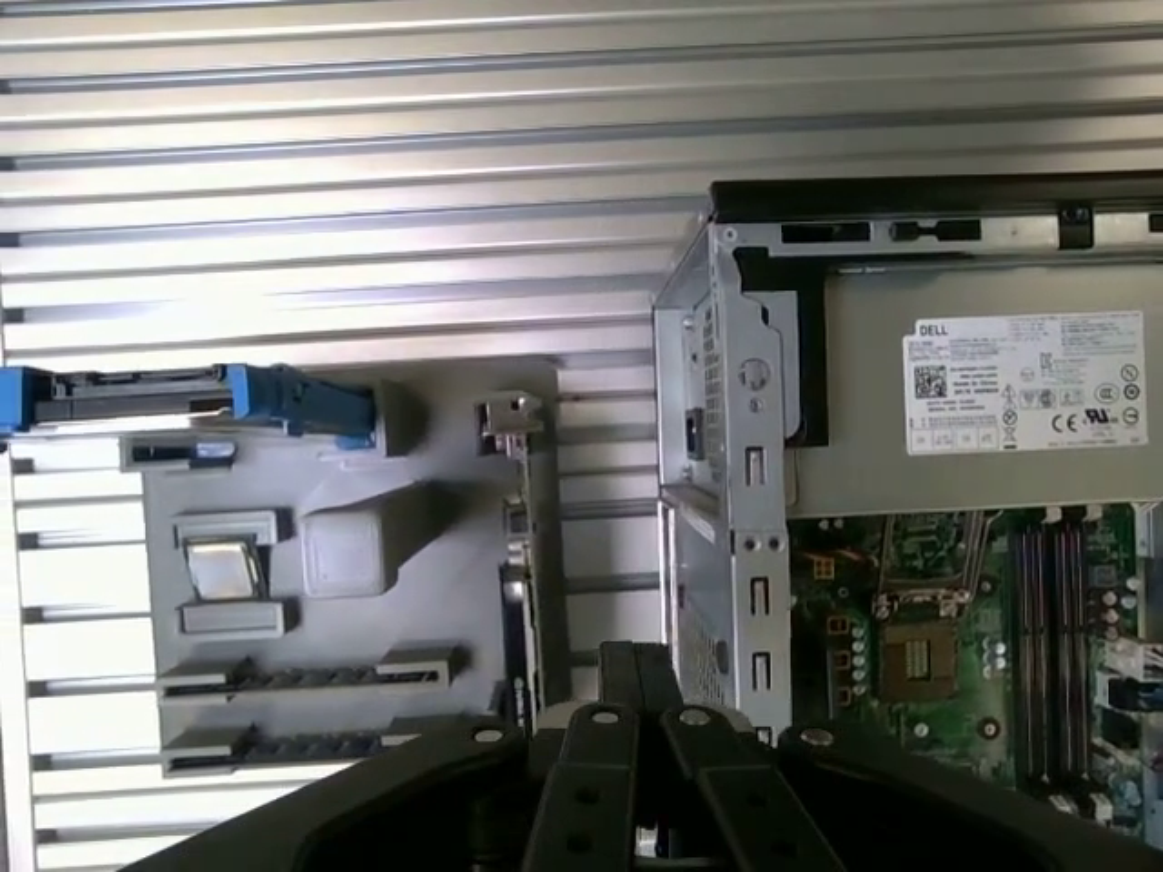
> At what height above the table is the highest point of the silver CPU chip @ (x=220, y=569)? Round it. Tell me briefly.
Its top is 2 cm up.
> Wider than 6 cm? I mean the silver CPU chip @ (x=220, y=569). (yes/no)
No
